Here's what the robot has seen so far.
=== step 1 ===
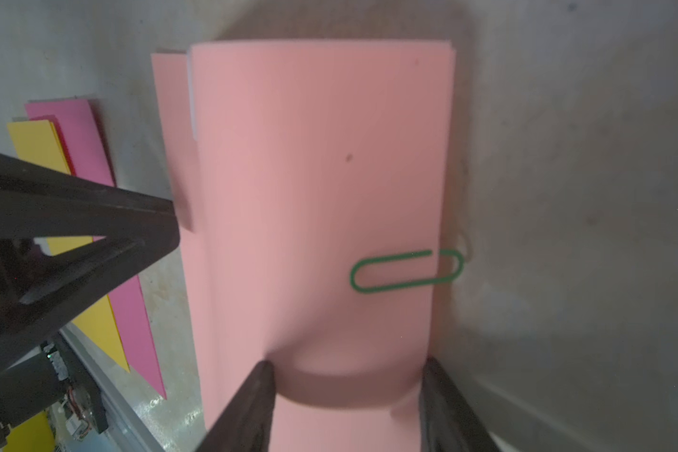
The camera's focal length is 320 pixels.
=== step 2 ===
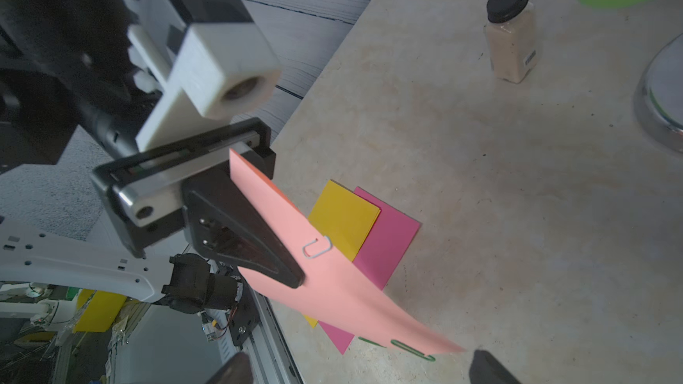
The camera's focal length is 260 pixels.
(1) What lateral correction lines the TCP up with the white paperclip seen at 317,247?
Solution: Left 0.024 m.
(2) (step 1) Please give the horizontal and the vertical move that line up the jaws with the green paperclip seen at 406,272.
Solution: Right 0.013 m, up 0.036 m.
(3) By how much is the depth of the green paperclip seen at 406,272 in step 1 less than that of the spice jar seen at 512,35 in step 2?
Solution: 0.231 m.
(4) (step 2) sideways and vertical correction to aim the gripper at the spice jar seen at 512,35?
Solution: Right 0.172 m, up 0.119 m.
